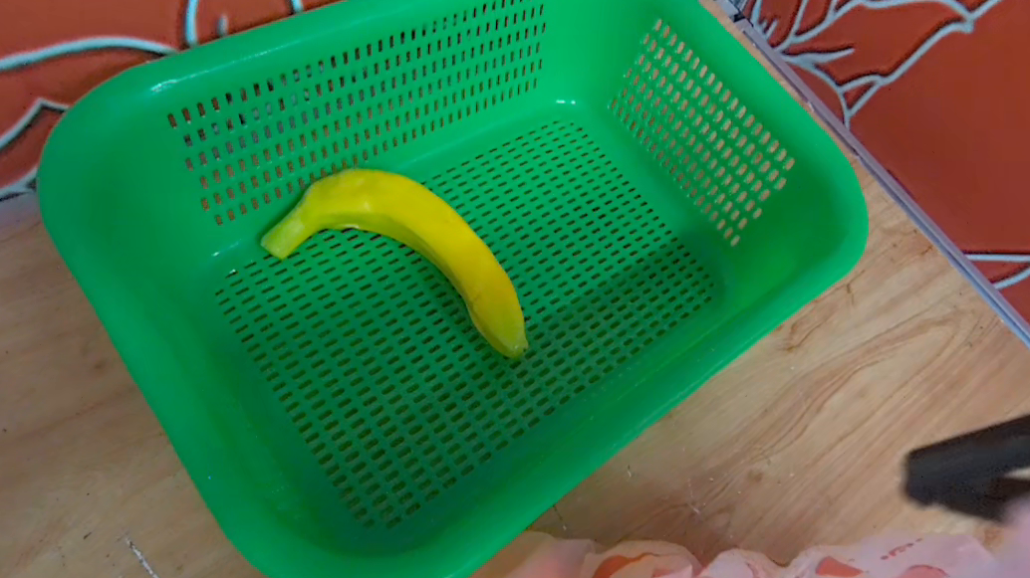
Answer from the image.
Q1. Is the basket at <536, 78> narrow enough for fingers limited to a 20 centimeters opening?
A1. nope

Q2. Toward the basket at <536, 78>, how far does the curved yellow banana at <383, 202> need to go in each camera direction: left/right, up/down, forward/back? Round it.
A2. 9 centimeters to the right / 10 centimeters up / 8 centimeters forward

